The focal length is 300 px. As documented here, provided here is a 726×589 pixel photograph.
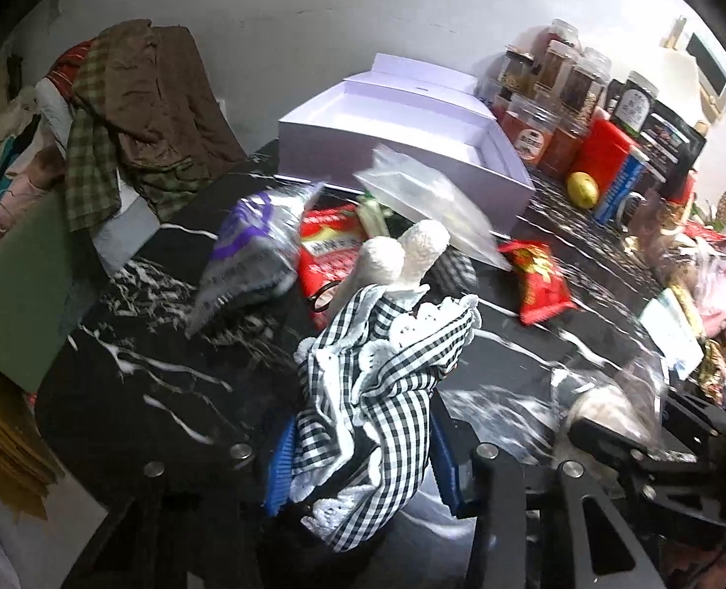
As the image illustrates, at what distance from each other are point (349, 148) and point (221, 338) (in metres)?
0.173

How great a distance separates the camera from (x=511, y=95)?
38.4 cm

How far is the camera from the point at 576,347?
0.623 feet

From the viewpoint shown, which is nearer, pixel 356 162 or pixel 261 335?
pixel 261 335

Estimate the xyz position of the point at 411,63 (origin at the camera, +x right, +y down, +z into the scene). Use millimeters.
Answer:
(102, -486, 485)

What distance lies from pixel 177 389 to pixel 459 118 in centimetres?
44.6

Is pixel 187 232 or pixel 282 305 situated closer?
pixel 282 305

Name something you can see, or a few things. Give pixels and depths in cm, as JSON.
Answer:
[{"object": "worktop", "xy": [157, 376], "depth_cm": 12.9}, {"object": "gingham doll", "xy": [377, 391], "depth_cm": 8.8}, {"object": "purple packet", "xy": [254, 249], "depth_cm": 12.9}]

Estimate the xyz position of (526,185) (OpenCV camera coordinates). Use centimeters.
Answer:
(13.5, -9.3, 21.2)

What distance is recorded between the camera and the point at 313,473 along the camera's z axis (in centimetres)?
7.6

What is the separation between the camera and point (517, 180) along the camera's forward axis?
24.5 centimetres

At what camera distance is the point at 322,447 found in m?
0.078

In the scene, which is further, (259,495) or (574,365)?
(574,365)

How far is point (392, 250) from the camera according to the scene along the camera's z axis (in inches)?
3.98

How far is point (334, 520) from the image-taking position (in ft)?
0.245

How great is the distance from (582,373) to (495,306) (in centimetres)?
8.9

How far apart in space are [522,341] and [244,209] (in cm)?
19.1

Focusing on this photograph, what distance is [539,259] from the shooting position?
0.644 ft
